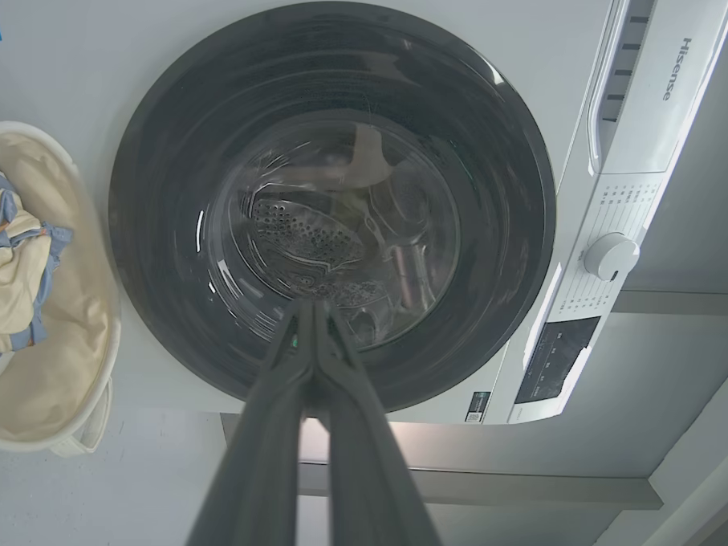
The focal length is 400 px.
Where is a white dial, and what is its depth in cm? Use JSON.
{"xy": [609, 255], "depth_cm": 43.6}
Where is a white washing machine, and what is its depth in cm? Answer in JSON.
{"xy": [75, 59], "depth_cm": 38.8}
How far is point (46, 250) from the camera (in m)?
0.407
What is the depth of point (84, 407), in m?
0.423
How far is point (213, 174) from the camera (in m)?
0.434
